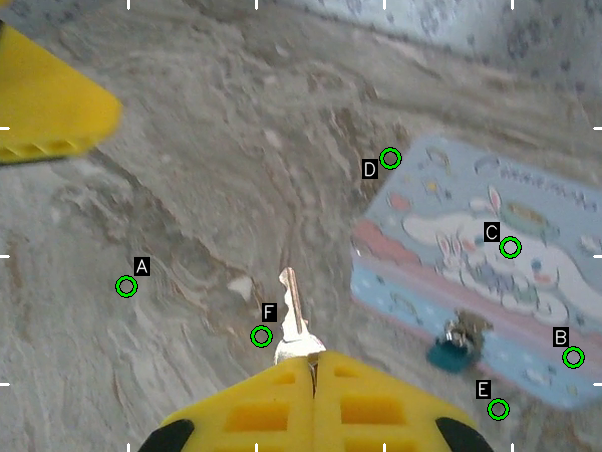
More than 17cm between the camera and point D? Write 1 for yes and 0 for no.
1
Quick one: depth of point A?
32.2cm
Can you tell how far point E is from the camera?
25.2cm
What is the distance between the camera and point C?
23.8cm
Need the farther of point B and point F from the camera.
Point F
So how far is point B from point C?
6.9cm
